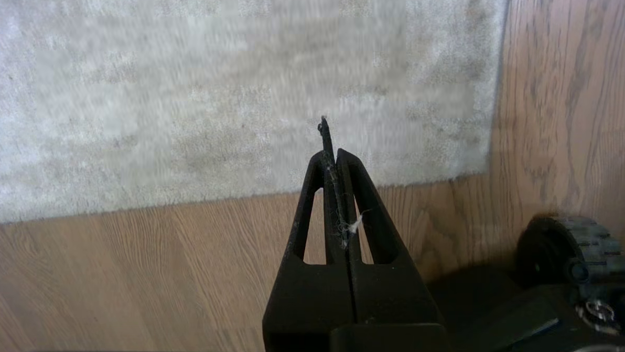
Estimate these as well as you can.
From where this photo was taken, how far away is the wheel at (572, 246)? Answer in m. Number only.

0.43

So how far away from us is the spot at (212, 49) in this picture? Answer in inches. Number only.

17

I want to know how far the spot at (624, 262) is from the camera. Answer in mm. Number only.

403

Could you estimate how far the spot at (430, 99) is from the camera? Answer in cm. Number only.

43

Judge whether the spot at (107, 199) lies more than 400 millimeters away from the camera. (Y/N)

Y.

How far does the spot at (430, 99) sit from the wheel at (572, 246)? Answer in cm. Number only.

26

